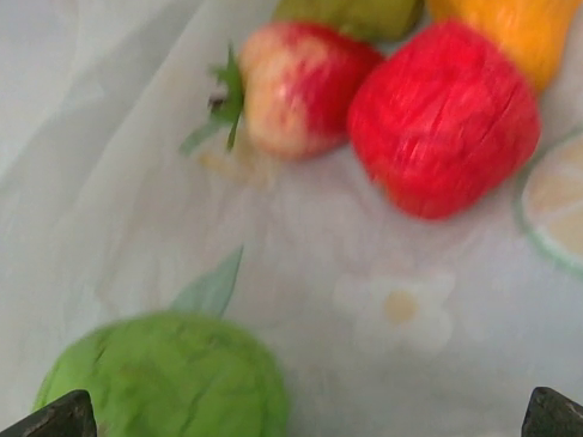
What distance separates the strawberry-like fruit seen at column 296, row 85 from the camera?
It's 18.2 centimetres away.
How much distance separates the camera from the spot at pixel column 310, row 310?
Estimated at 17.4 centimetres.
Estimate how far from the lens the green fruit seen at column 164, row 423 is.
About 10.9 centimetres.
